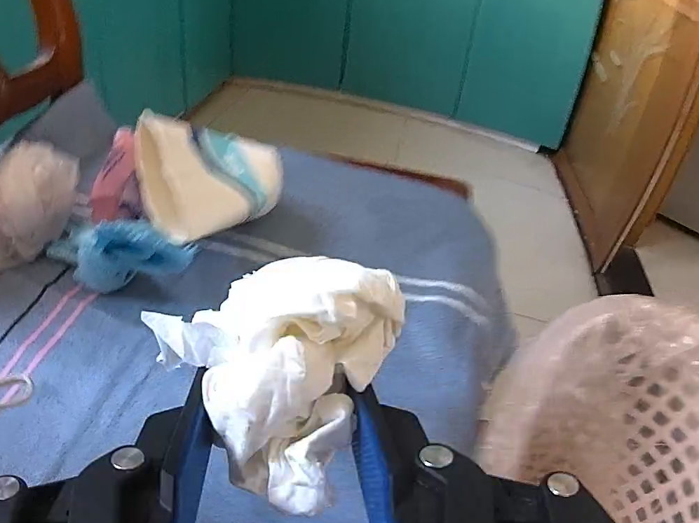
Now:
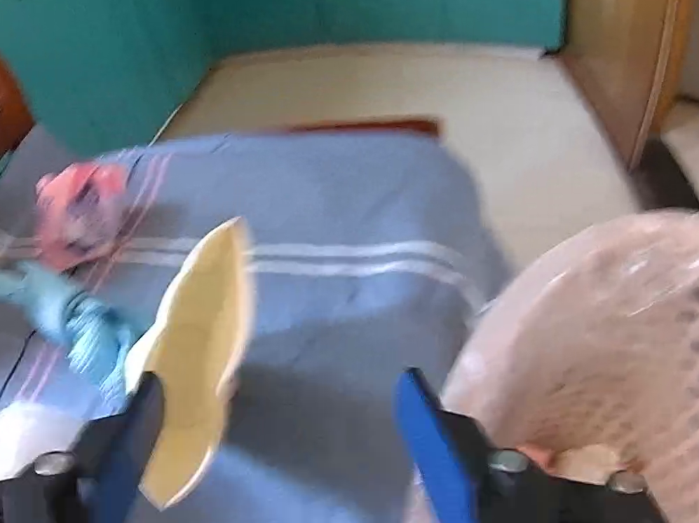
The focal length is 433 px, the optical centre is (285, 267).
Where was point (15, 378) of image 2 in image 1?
[23, 326]
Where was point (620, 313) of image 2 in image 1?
[610, 373]
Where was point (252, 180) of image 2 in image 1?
[304, 194]
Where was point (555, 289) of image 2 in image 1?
[579, 337]
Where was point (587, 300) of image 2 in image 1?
[595, 354]
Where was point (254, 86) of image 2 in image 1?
[260, 111]
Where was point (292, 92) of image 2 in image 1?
[296, 127]
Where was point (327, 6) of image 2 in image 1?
[351, 55]
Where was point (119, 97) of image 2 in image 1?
[135, 84]
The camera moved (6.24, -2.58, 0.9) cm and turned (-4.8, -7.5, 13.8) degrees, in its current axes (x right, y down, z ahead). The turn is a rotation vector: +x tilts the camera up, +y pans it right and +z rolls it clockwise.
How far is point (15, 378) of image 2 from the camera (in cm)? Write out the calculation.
Match in image 1: (23, 326)
Lens distortion: too large to triangulate
Depth by eye ≈ 24.0 cm
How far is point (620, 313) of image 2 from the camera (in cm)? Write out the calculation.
Match in image 1: (610, 373)
Lens distortion: too large to triangulate
Depth by eye ≈ 16.4 cm
